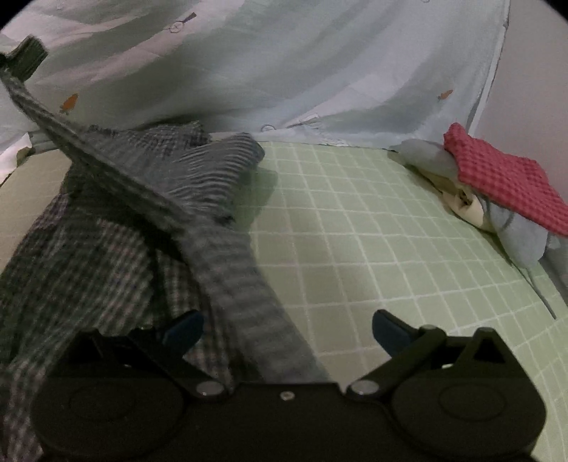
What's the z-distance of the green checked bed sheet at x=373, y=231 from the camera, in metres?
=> 0.312 metres
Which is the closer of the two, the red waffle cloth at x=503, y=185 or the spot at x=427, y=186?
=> the red waffle cloth at x=503, y=185
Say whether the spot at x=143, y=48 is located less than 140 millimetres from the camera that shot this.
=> no
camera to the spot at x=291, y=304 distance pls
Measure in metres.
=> 0.222 metres
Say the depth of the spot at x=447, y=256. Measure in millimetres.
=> 299 millimetres
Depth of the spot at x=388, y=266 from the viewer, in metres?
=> 0.271 metres
